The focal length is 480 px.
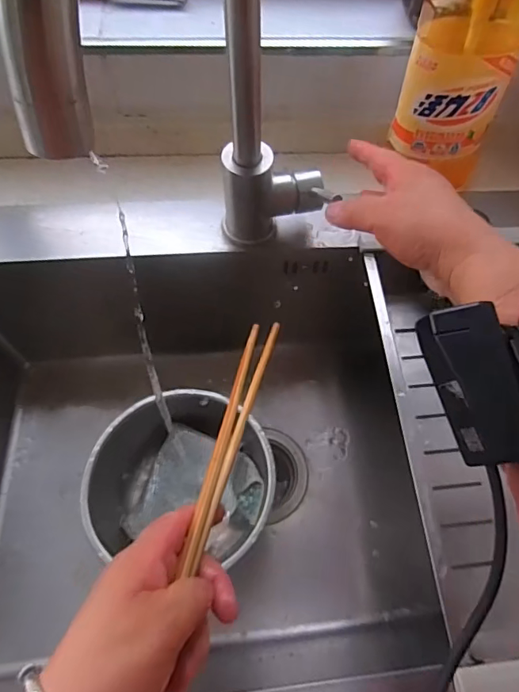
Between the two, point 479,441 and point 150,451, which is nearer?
point 479,441

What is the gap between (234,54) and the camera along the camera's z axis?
0.313 metres

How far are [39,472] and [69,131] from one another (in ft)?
1.680

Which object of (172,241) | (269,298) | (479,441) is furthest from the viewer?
(269,298)

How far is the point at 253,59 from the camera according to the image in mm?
317

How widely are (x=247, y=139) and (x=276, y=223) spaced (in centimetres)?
12.1

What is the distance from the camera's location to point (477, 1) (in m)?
0.368

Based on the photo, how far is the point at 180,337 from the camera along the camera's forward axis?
64.2 centimetres

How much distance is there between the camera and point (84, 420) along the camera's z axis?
0.624m

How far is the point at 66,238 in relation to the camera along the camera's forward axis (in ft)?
1.619

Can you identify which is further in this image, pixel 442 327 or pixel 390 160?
pixel 390 160

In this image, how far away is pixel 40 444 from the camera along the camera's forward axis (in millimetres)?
608

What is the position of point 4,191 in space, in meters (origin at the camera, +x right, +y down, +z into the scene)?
(-0.265, -0.164, 0.516)

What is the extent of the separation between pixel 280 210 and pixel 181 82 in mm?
175

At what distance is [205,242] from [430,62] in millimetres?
264

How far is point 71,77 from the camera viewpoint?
0.155 meters

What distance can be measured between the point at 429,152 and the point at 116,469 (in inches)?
18.75

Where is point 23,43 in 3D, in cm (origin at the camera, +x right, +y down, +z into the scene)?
(-7.0, -9.1, 14.3)

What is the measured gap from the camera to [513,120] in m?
0.557

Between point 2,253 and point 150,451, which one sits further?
point 150,451

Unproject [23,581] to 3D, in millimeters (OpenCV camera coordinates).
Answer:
(-241, 240, 543)

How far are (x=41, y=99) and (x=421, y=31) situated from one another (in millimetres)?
364

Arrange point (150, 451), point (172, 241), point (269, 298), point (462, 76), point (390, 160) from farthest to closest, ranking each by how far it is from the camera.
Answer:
point (269, 298)
point (150, 451)
point (172, 241)
point (462, 76)
point (390, 160)
